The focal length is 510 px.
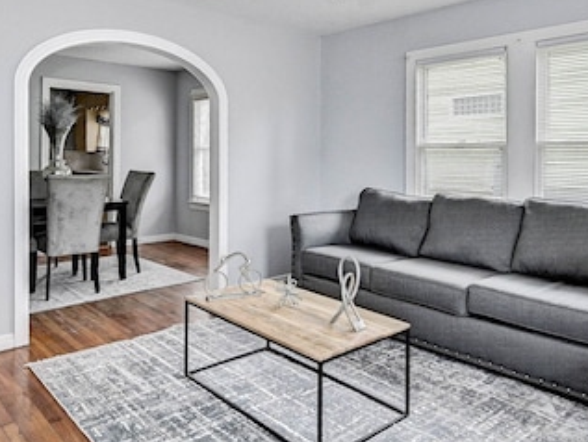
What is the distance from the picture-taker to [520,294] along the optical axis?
311 cm

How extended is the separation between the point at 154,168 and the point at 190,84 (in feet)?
4.29

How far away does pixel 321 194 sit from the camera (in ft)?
18.2

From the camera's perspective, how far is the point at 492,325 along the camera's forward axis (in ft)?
10.5

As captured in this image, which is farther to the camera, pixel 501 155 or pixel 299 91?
pixel 299 91

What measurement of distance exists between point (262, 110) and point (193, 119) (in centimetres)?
255

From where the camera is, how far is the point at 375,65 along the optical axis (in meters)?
4.93

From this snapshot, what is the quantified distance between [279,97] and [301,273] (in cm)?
181

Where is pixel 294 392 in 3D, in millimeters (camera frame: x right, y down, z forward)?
(-17, 906, 2904)

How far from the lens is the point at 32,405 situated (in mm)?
2666

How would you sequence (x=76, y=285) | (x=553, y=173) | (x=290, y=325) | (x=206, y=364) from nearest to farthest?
(x=290, y=325)
(x=206, y=364)
(x=553, y=173)
(x=76, y=285)

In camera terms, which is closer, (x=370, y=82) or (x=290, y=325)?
(x=290, y=325)

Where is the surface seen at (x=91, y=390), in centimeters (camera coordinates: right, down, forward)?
(-112, 91, 284)

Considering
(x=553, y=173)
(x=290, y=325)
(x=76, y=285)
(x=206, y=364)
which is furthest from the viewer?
(x=76, y=285)

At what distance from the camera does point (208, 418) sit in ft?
8.58

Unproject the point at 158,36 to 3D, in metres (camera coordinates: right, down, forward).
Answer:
(-1.12, -1.52, 3.99)

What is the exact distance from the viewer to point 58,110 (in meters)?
5.83

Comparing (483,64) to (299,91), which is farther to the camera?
(299,91)

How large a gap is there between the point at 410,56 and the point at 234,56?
1612 mm

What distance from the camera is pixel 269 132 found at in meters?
4.98

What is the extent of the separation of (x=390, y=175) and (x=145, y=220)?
150 inches

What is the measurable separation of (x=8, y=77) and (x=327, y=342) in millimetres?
2638

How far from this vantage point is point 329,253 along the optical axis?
4173 millimetres
